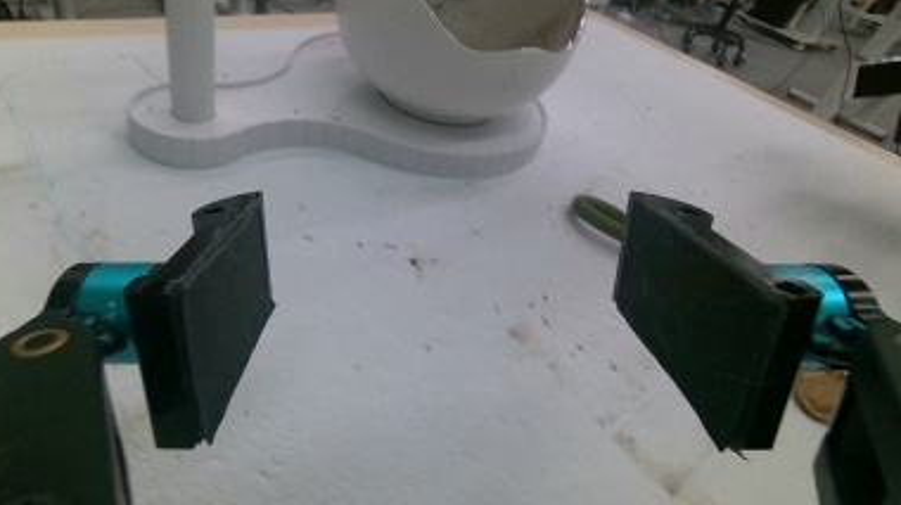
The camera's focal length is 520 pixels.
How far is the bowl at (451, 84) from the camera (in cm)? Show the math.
Physical span ≈ 12.1 cm
Opposite edges: (338, 14), (563, 70)
Span in pixels = √((563 - 338)² + (70 - 14)²) = 232 px
Distance from the camera = focal length · physical span / span in pixels = 520 · 12.1 / 232 = 27.1 cm
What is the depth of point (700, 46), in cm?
324.4
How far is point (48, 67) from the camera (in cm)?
27.7
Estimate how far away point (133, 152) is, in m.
0.236
